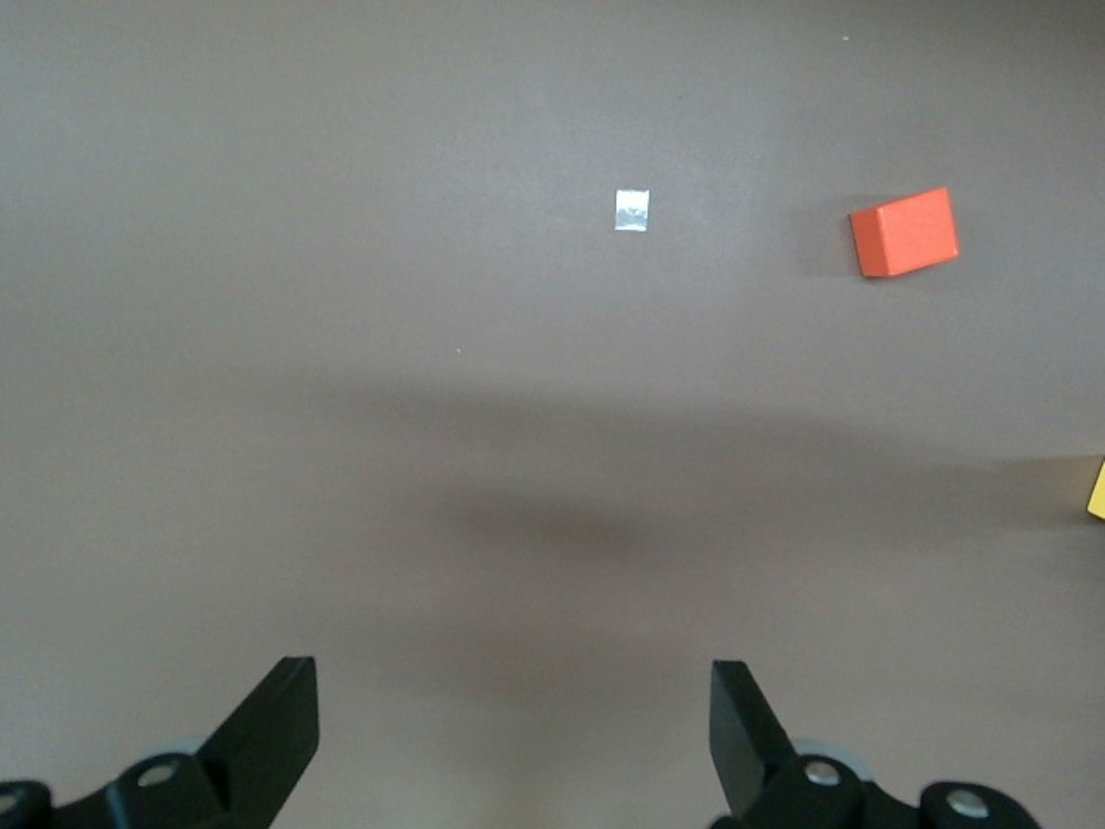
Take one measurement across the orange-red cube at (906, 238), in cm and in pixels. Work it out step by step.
Real size ≈ 4.9 cm
Edges: (896, 201), (915, 267)
Size in the image = √((915 − 896)² + (267 − 201)²) = 69 px
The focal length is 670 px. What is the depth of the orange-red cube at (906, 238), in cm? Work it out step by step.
Depth = focal length × real size / size in the image = 670 × 4.9 / 69 = 47.6 cm
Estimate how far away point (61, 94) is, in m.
0.51
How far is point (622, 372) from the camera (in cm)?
54.1
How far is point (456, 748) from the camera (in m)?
0.62
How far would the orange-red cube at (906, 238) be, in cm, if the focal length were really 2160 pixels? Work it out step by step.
Depth = focal length × real size / size in the image = 2160 × 4.9 / 69 = 153.4 cm
